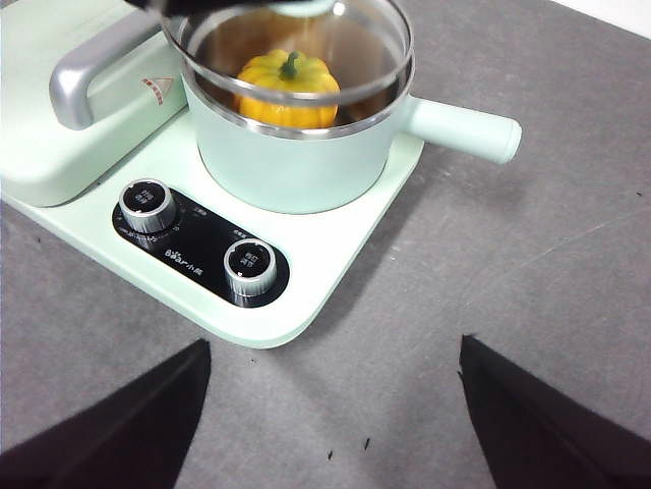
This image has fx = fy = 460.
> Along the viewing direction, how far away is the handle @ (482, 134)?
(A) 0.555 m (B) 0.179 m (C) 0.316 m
C
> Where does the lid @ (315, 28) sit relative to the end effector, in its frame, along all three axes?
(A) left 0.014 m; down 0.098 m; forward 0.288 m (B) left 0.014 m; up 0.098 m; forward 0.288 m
B
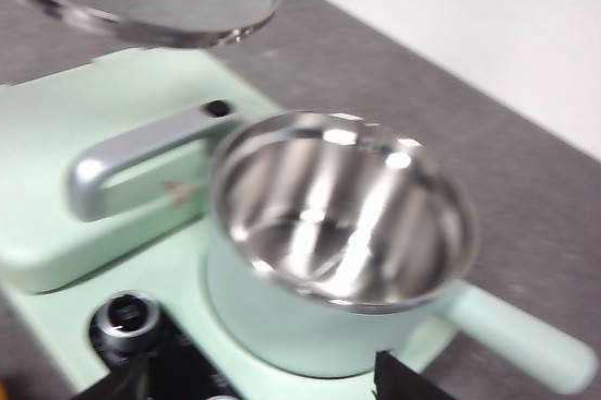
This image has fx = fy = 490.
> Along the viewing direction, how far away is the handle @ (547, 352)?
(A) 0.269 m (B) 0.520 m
A
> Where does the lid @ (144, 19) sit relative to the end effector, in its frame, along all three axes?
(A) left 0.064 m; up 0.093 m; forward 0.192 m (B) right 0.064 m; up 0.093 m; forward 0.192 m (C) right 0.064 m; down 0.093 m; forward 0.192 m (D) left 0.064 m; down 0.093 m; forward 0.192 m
A
